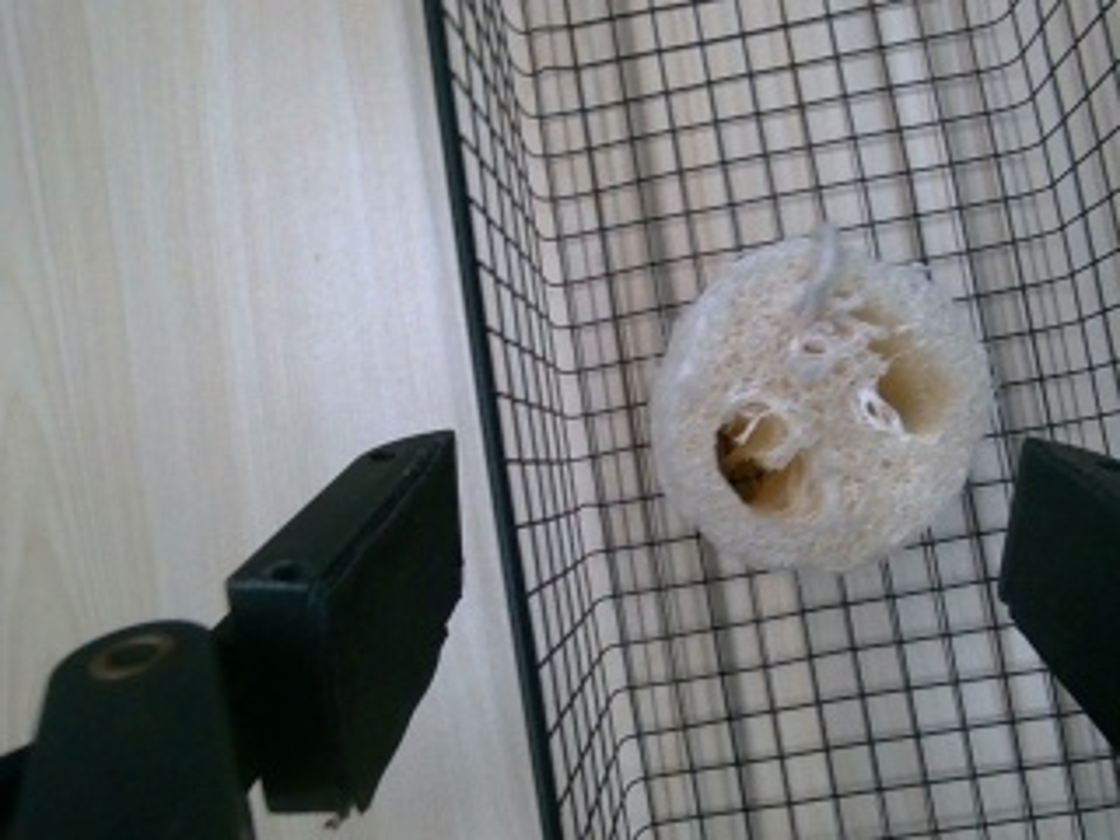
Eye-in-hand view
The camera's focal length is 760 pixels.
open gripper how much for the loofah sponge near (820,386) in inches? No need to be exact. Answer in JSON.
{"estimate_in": 2}
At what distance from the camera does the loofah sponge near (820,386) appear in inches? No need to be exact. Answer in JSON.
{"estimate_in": 5}
